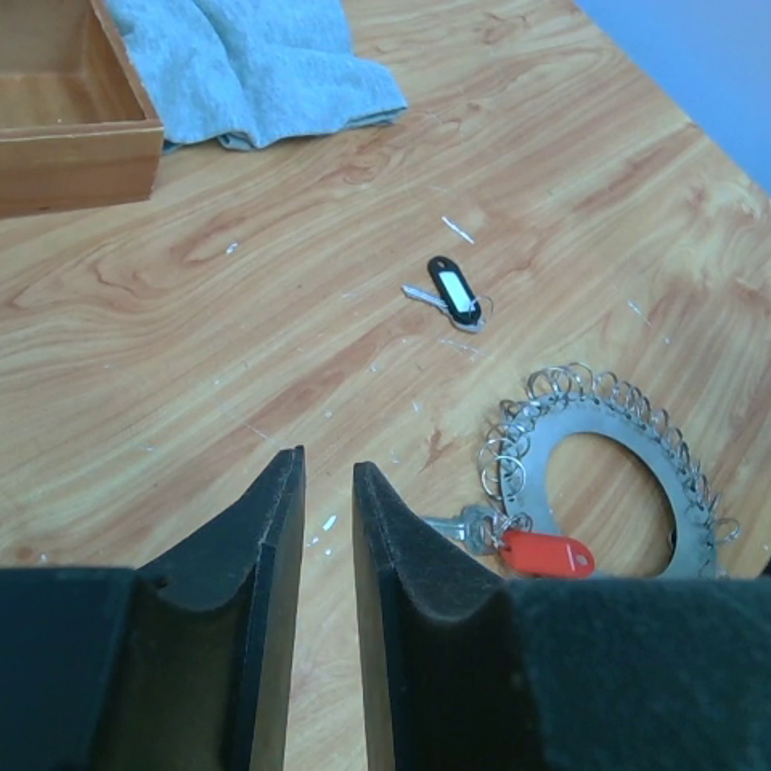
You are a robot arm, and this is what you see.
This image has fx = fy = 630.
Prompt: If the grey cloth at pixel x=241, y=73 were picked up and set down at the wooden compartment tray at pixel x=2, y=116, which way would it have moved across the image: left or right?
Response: left

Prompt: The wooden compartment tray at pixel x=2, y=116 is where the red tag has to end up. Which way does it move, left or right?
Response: left

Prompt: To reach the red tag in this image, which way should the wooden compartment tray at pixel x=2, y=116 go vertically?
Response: down

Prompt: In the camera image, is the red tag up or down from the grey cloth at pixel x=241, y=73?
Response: down

